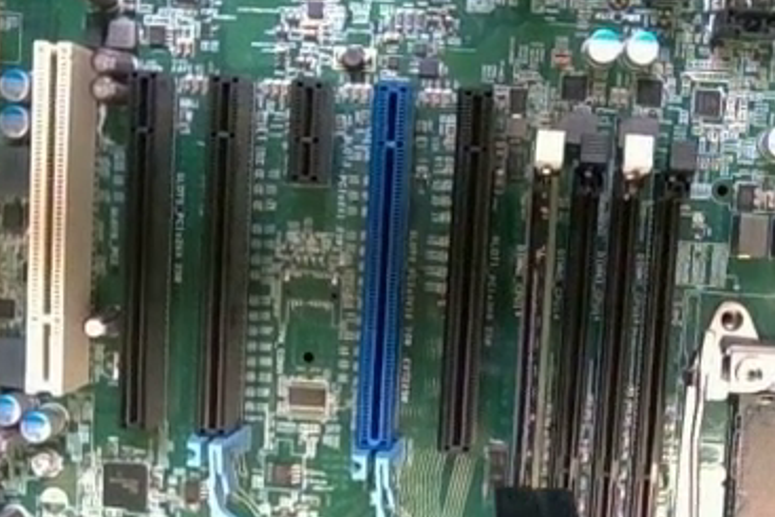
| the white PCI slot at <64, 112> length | 0.08 m. |
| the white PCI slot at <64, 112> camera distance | 0.20 m. |
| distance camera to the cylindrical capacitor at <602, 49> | 0.20 m. |
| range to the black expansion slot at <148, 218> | 0.21 m. |
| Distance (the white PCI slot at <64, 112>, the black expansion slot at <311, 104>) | 0.06 m. |
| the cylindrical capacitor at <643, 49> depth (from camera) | 0.20 m. |
